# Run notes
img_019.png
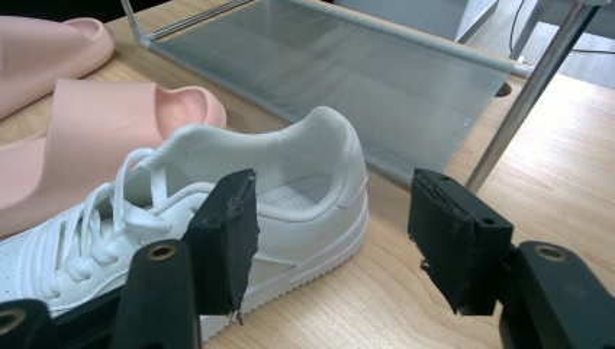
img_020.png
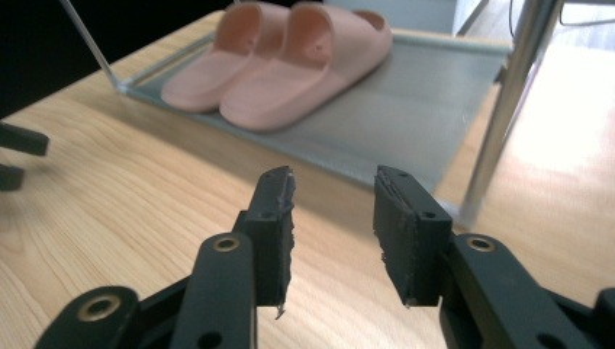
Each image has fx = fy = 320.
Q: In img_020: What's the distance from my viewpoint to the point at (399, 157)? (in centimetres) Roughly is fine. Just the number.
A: 27
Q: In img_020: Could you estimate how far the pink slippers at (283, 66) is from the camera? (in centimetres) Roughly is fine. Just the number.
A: 36
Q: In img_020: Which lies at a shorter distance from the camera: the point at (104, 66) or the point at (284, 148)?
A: point at (284, 148)
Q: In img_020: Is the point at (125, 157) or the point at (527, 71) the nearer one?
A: point at (527, 71)
